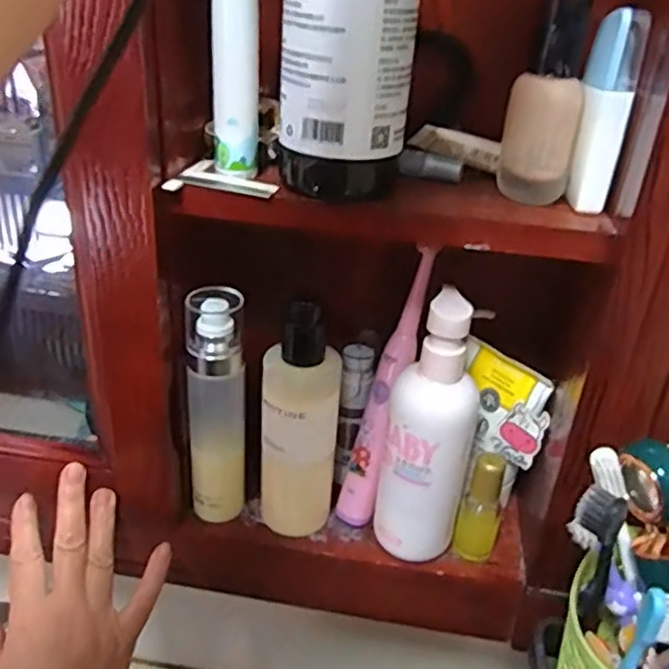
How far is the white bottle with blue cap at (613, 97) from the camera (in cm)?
36.2
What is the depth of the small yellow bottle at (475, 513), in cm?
46.9
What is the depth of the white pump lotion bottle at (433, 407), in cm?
44.8
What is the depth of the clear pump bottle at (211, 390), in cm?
46.5
